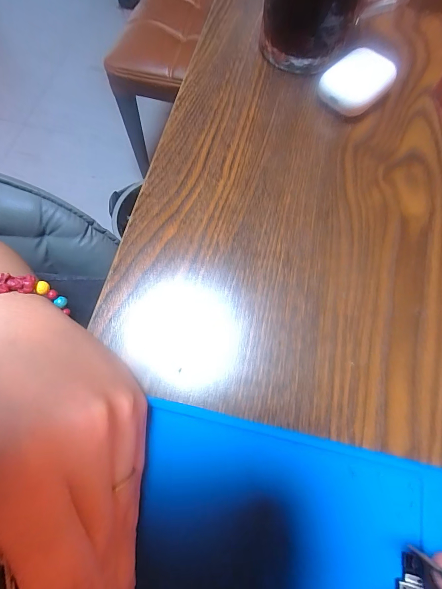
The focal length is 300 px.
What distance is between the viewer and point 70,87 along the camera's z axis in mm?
1358

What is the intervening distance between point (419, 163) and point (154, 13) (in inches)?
33.10

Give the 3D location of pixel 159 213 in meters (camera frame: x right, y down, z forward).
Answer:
(-0.043, -0.057, 0.214)

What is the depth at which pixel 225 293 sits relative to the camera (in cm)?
19.7

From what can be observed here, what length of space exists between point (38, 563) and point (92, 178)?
1267 millimetres

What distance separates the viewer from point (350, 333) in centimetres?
19.0

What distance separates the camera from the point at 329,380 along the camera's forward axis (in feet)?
0.591

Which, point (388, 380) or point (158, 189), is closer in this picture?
point (388, 380)

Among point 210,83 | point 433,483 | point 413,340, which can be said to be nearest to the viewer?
point 433,483

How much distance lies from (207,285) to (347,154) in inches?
5.83

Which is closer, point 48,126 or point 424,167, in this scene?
point 424,167

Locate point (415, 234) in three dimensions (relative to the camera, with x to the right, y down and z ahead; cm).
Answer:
(13.6, -4.2, 21.3)

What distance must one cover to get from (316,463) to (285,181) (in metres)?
0.186

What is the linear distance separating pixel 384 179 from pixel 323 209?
0.054 metres

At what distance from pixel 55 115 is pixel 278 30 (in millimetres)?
1352

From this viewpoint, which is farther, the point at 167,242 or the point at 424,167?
the point at 424,167

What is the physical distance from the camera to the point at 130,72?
72.0 centimetres

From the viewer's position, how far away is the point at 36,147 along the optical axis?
1.206m

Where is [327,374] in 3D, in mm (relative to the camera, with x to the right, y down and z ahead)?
(64, 48, 181)

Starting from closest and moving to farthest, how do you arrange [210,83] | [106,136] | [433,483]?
1. [433,483]
2. [210,83]
3. [106,136]

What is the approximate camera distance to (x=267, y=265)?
202 mm

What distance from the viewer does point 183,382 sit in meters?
0.178

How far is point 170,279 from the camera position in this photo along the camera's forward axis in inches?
7.80
